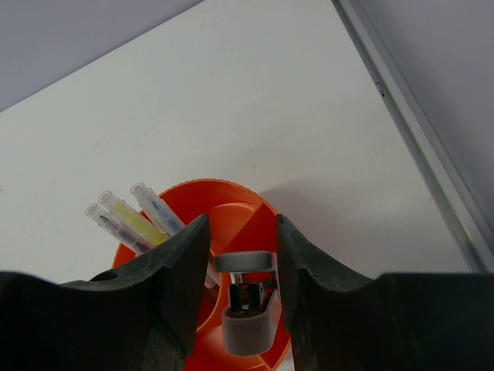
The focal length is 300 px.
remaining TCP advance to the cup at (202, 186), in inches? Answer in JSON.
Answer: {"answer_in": 2.7}
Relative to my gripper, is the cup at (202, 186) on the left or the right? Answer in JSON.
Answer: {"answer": "left"}
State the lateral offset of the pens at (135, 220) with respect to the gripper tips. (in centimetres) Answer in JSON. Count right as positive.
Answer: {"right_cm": -6.0}
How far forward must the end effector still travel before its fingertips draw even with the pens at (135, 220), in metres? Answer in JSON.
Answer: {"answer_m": 0.010}
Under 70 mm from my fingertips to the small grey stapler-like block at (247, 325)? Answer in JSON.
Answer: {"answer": true}
